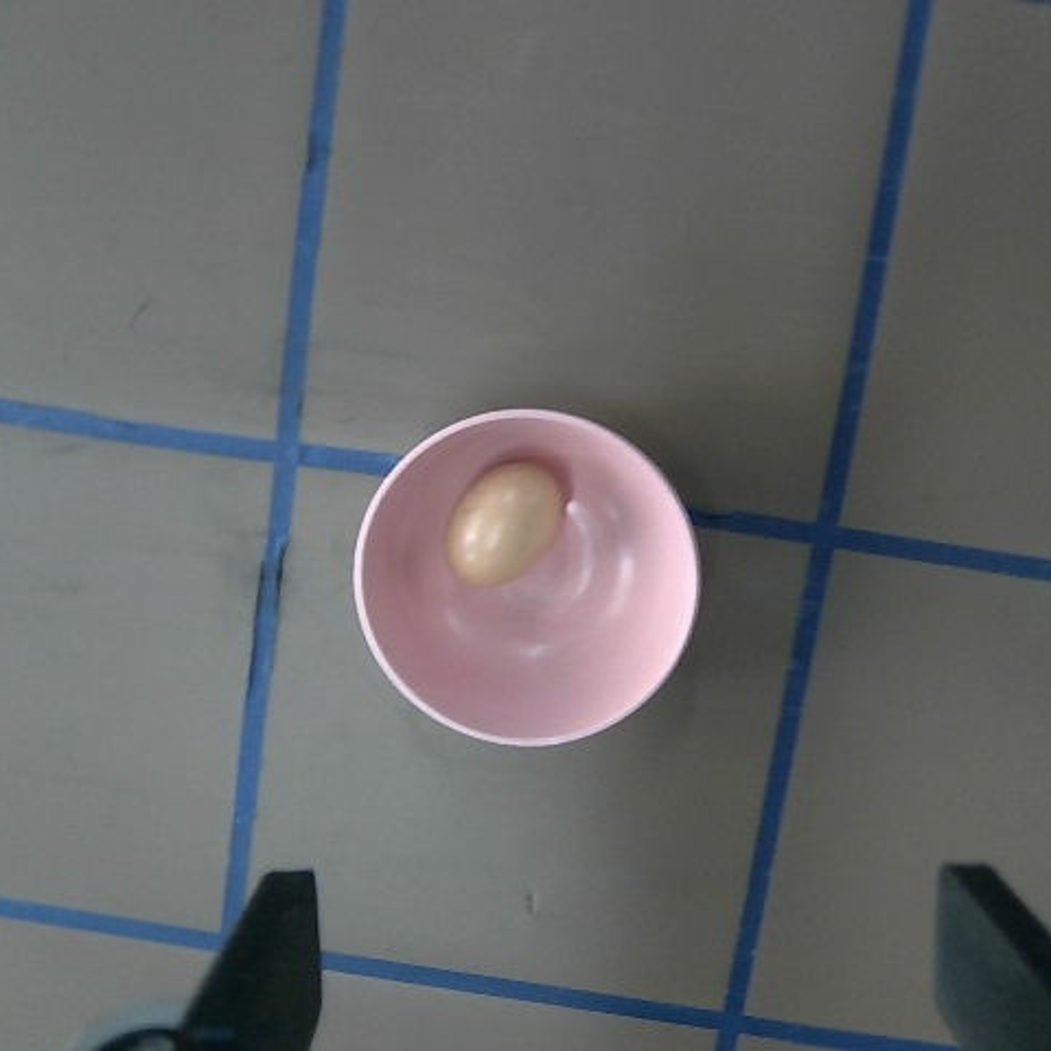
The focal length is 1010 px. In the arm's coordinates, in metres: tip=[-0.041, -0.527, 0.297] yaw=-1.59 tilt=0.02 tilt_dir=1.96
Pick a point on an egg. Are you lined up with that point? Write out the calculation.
Egg: at (509, 515)
Going straight down, the gripper lands at: (583, 585)
Gap right in the image ≈ -0.032 m
Gap up in the image ≈ 0.032 m
Image right, in the arm's axes = (cos(yaw), sin(yaw)) = (cos(-1.59), sin(-1.59)) = (-0.019, -1.000)
Image up, in the arm's axes = (-sin(yaw), cos(yaw)) = (1.000, -0.019)
Move = gap right × image right + gap up × image up = -0.032 × (-0.019, -1.000) + 0.032 × (1.000, -0.019) = (0.033, 0.031) m
New position = tip + move = (-0.041, -0.527) + (0.033, 0.031) = (-0.008, -0.496) m
Distance to move = √(0.033² + 0.031²) = 0.045 m
Lined up (within 0.02 m)? 0.045 ≥ 0.02, so no
